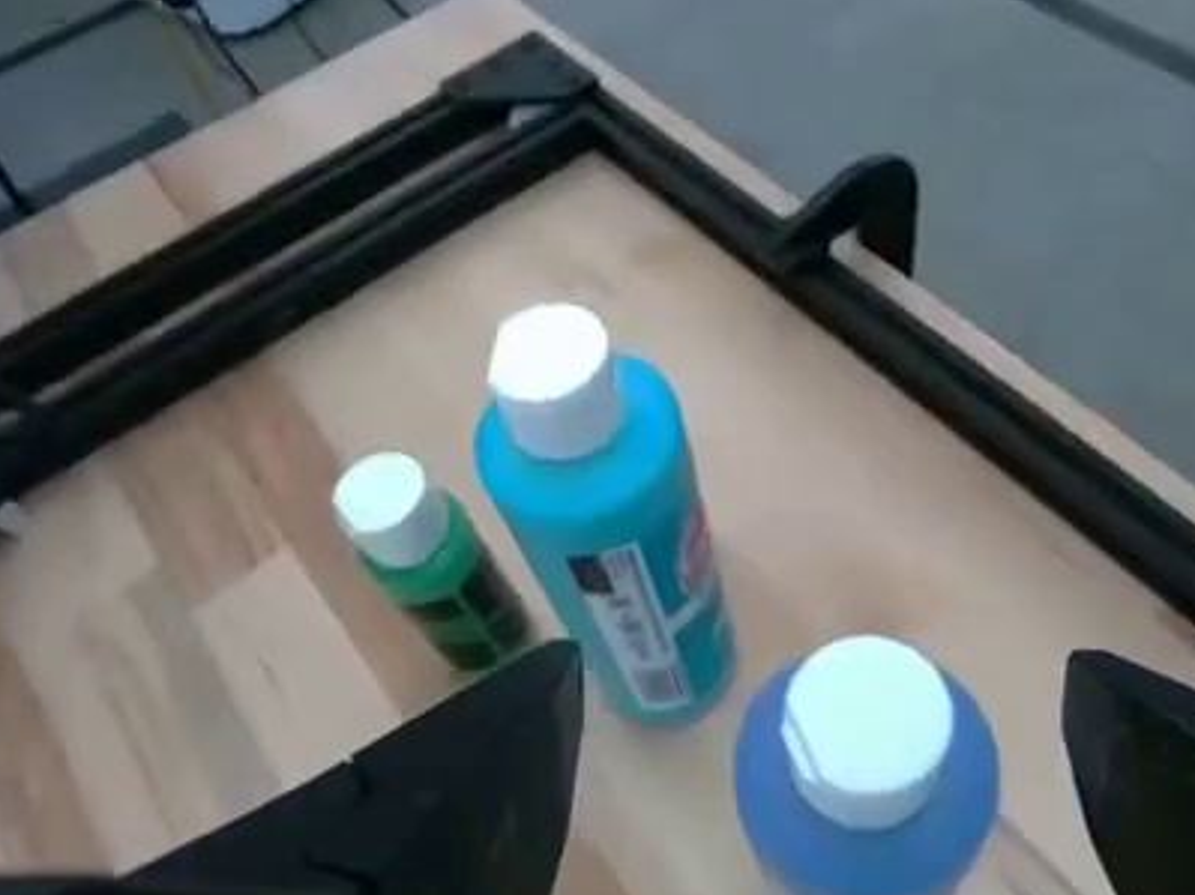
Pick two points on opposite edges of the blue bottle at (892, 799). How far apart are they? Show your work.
Real size ≈ 4.7 cm
Edges: (758, 855), (996, 756)
Apparent size = √((996 − 758)² + (855 − 756)²) = 258 px
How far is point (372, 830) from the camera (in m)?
0.07
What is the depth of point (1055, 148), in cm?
177.3
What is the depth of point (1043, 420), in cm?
36.5
